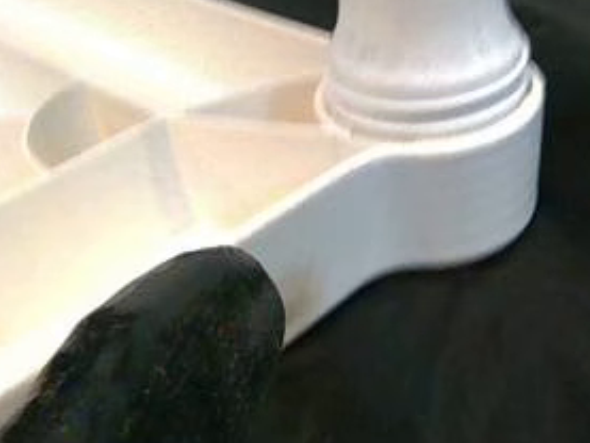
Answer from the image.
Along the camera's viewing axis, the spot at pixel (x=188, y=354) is 3.1 inches out.
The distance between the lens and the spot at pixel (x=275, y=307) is 4.1 inches.
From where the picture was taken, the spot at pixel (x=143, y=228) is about 6.7 inches away.
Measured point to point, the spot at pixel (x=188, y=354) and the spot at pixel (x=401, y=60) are 3.9 inches apart.
